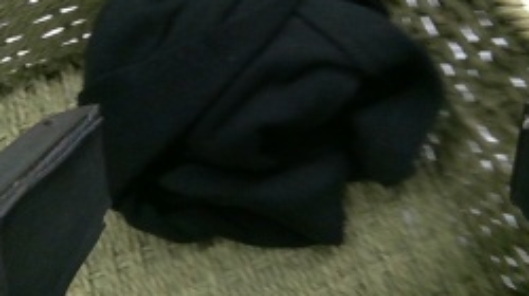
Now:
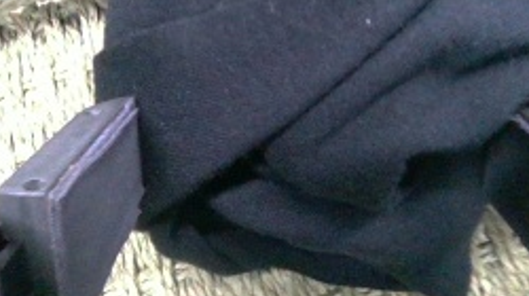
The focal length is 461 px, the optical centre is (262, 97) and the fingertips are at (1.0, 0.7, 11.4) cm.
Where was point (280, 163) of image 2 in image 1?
[196, 146]
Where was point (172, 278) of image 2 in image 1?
[141, 257]
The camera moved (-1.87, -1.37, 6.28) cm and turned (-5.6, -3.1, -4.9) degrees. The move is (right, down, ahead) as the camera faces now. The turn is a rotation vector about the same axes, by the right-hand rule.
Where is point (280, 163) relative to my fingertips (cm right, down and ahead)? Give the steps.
Same point in image 1: (196, 146)
Lens distortion: small
Without the rotation = (196, 146) rotated by (5.6, 3.1, 4.9) degrees = (220, 96)
Parallax in y = 96 − 163 = -67 px
Pixels from centre = 96 − 97 = -1 px
Depth = (focal length × move down − pixels from centre × move ahead) / parallax = (461 × (-1.37) − (-1) × 6.28) / (-67) = (-631.57 − (-6.28)) / (-67) = -625.29 / (-67) = 9.3 cm
Right of the camera = (x − centre x) × depth / focal length = (280 − 262) × 9.3 / 461 = 0.4 cm
Down from the camera = (y − centre y) × depth / focal length = (163 − 97) × 9.3 / 461 = 1.3 cm
From the fingertips = (right, down, depth) − fingertips = (0.4, 1.3, 9.3) − (1.0, 0.7, 11.4) = (-0.6, 0.6, -2.1) cm
Between the fingers? yes
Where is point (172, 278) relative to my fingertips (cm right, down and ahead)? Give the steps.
Same point in image 1: (141, 257)
Lens distortion: small
Without the rotation = (141, 257) rotated by (5.6, 3.1, 4.9) degrees = (159, 197)
Parallax in y = 197 − 278 = -81 px
Pixels from centre = 197 − 97 = 100 px
Depth = (focal length × move down − pixels from centre × move ahead) / parallax = (461 × (-1.37) − 100 × 6.28) / (-81) = (-631.57 − 628) / (-81) = -1259.57 / (-81) = 15.6 cm
Right of the camera = (x − centre x) × depth / focal length = (172 − 262) × 15.6 / 461 = -3.0 cm
Down from the camera = (y − centre y) × depth / focal length = (278 − 97) × 15.6 / 461 = 6.1 cm
From the fingertips = (right, down, depth) − fingertips = (-3.0, 6.1, 15.6) − (1.0, 0.7, 11.4) = (-4.0, 5.4, 4.2) cm
Between the fingers? no
